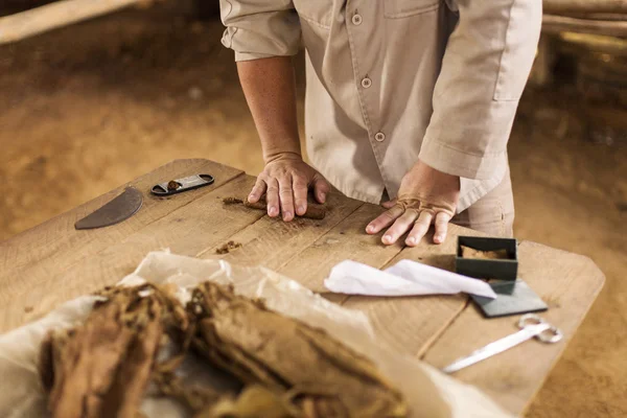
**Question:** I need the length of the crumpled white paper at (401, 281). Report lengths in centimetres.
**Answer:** 24.0 centimetres

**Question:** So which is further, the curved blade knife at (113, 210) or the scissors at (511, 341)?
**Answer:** the curved blade knife

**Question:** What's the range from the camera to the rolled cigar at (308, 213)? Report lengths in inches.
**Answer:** 65.3 inches

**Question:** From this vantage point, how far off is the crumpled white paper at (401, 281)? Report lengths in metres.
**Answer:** 1.439 metres

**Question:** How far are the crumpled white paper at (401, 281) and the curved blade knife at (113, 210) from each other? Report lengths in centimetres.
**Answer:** 52.7 centimetres

